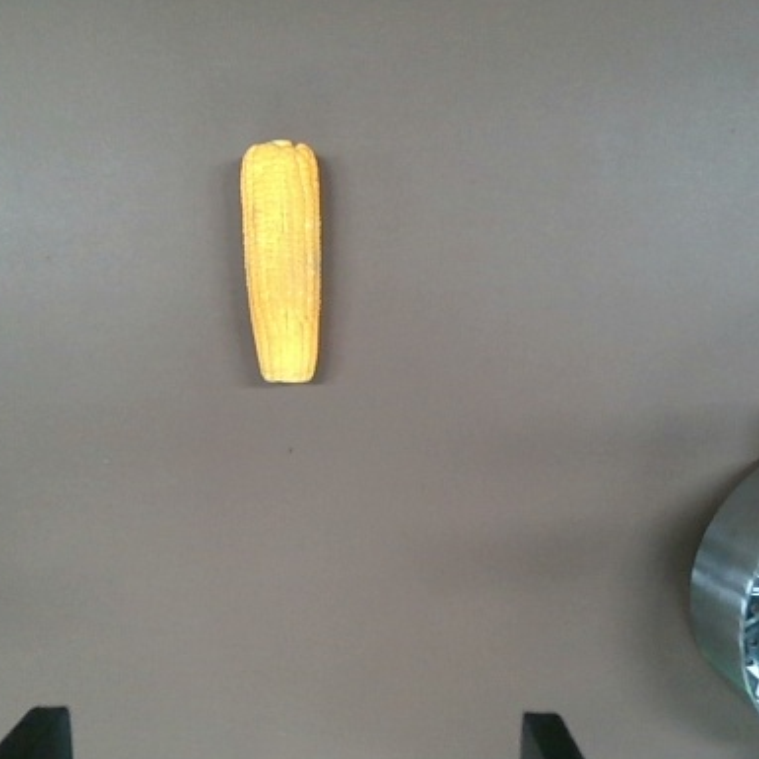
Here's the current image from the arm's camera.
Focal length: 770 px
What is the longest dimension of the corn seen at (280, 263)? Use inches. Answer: Probably 6.0 in.
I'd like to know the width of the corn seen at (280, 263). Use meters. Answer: The corn seen at (280, 263): about 0.049 m.
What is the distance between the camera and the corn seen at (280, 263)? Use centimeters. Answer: The depth is 48.6 cm.
